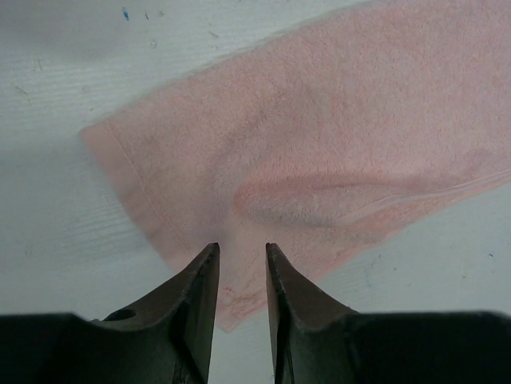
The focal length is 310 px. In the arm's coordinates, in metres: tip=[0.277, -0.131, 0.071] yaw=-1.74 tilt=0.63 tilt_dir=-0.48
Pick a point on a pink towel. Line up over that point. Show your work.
Pink towel: pixel (313, 144)
Spot straight below the gripper: (227, 210)
Offset right in the picture ≈ 0.058 m
Offset up in the picture ≈ 0.042 m
Picture right, in the arm's axes = (cos(yaw), sin(yaw)) = (cos(-1.74), sin(-1.74)) = (-0.168, -0.986)
Picture up, in the arm's axes = (-sin(yaw), cos(yaw)) = (0.986, -0.168)
Move = offset right * picture right + offset up * picture up = 0.058 * (-0.168, -0.986) + 0.042 * (0.986, -0.168) = (0.032, -0.064) m
Target = tip + move = (0.277, -0.131) + (0.032, -0.064) = (0.309, -0.195) m
Length of the move = sqrt(0.032^2 + (-0.064)^2) = 0.072 m
Lined up already (within 0.02 m)? 0.072 >= 0.02, so no
